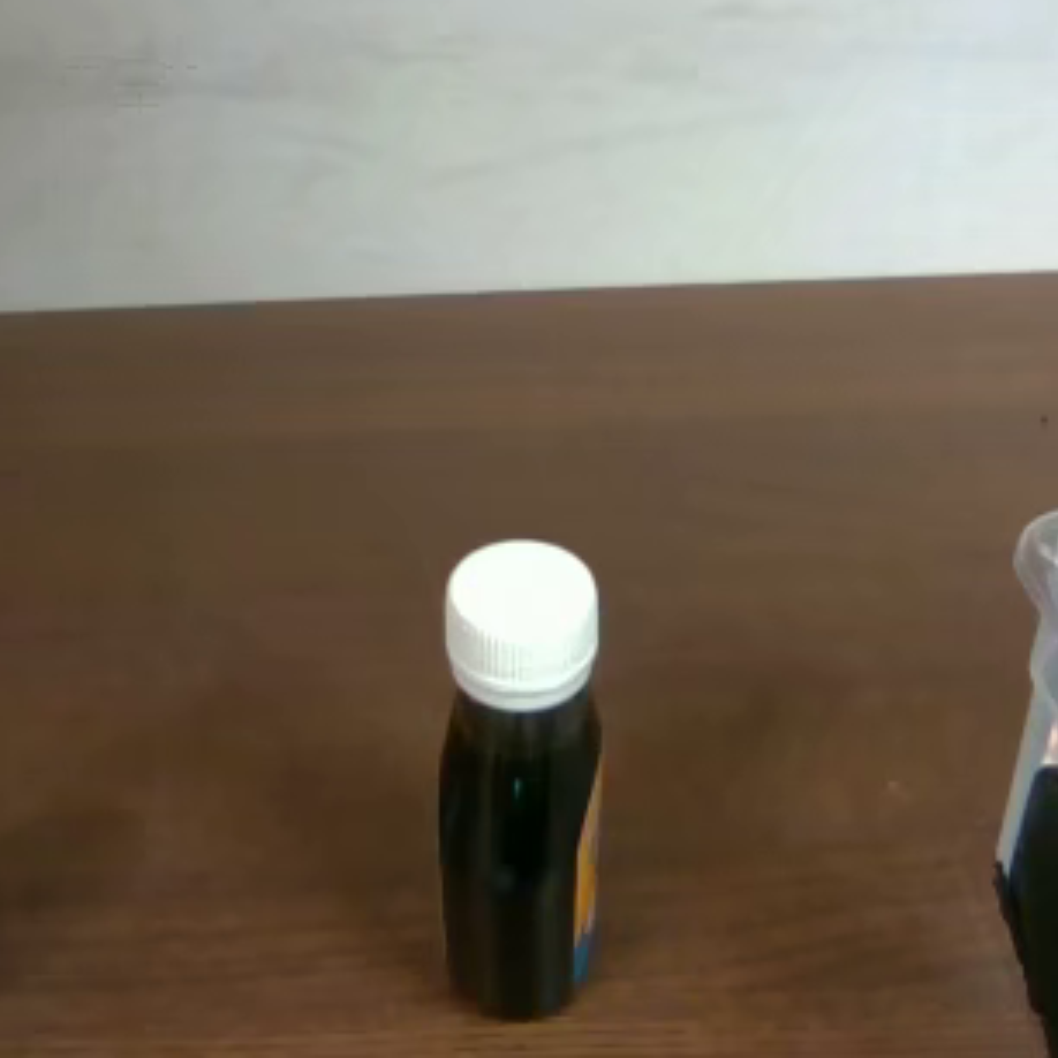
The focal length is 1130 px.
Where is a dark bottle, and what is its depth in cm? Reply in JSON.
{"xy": [520, 762], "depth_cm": 22.0}
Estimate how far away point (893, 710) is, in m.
0.340
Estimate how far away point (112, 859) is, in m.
0.301
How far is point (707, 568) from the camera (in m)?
0.405
